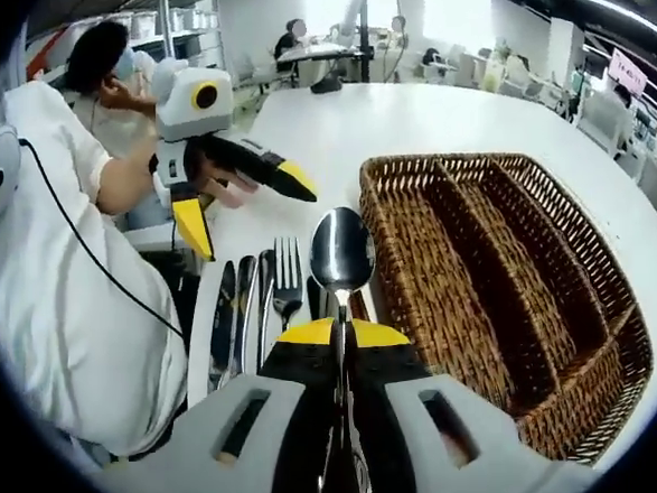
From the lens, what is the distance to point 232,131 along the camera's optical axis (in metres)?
0.218

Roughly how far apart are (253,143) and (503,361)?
0.301m

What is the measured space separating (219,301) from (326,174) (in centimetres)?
20.3

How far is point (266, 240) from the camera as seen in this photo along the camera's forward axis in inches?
9.24

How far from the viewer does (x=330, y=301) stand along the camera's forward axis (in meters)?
0.188

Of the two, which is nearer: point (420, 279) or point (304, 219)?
point (420, 279)

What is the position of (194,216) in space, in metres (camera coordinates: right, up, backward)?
(-0.092, 0.018, -0.142)

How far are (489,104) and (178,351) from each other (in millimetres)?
938

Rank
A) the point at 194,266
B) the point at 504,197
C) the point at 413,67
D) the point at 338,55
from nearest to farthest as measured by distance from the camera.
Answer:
the point at 504,197, the point at 194,266, the point at 338,55, the point at 413,67

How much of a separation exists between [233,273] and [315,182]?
0.152 metres

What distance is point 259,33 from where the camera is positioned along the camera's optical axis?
87.06 inches

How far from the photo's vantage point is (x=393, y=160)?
222mm

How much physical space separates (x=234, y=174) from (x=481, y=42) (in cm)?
534.1

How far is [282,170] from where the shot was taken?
0.210 meters

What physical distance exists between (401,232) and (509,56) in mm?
3804

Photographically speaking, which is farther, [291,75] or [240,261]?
[291,75]

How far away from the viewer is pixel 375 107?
0.459 meters

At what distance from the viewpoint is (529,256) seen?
17.9 cm

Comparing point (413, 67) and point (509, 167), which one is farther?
point (413, 67)

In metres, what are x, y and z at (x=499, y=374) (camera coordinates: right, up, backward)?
(0.124, -0.101, -0.123)

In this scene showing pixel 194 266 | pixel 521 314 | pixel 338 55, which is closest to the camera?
pixel 521 314

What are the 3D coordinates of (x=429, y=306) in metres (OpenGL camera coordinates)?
(0.078, -0.049, -0.170)

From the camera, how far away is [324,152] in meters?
0.335
